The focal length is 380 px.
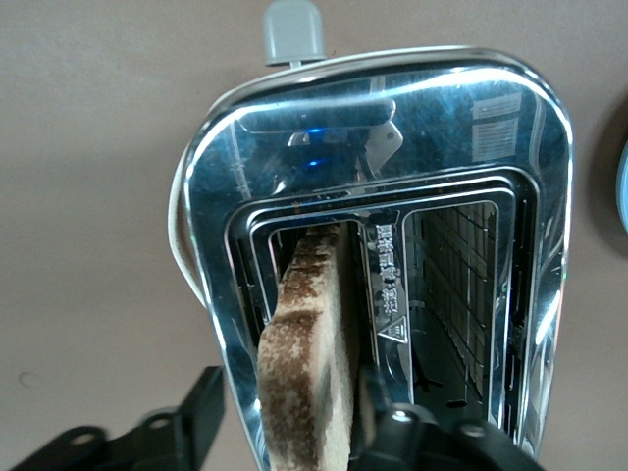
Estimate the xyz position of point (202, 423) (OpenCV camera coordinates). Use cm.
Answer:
(-3.9, 6.3, 12.9)

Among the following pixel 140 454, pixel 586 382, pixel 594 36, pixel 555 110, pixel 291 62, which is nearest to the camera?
pixel 140 454

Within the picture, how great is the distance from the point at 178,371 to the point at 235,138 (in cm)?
33.1

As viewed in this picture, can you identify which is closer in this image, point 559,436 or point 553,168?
point 553,168

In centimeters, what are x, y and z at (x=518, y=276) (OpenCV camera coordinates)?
(8.4, 1.5, 15.7)

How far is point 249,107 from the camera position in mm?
130

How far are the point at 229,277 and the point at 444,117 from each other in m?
0.100

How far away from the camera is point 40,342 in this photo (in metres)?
0.375

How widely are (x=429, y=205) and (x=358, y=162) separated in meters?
0.031

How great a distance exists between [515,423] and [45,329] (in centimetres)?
40.8

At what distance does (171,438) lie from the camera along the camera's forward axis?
10.5 centimetres

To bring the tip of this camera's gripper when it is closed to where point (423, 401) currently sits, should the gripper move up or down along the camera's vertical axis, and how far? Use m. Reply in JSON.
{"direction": "down", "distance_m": 0.036}

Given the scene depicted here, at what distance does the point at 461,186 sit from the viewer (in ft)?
0.456

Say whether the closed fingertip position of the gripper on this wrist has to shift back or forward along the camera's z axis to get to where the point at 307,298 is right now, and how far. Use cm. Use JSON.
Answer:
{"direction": "back", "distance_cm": 1.8}

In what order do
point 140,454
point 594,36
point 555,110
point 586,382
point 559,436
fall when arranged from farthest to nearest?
point 559,436 > point 586,382 > point 594,36 > point 555,110 > point 140,454

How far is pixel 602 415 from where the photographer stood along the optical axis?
433 millimetres

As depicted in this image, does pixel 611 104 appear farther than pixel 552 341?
Yes

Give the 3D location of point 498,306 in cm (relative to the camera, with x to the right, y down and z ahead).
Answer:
(7.9, 2.9, 16.4)

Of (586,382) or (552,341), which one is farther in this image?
(586,382)

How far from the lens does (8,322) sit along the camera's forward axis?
0.366 metres

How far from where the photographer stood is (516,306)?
6.39 inches

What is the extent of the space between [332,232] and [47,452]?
12.8cm

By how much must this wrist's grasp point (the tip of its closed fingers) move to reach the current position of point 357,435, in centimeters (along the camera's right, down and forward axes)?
(3.0, 3.4, 2.1)

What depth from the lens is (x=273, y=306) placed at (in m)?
0.158

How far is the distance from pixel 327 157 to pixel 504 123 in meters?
0.063

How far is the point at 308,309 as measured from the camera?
143 millimetres

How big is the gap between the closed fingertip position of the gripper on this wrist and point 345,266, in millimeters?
57
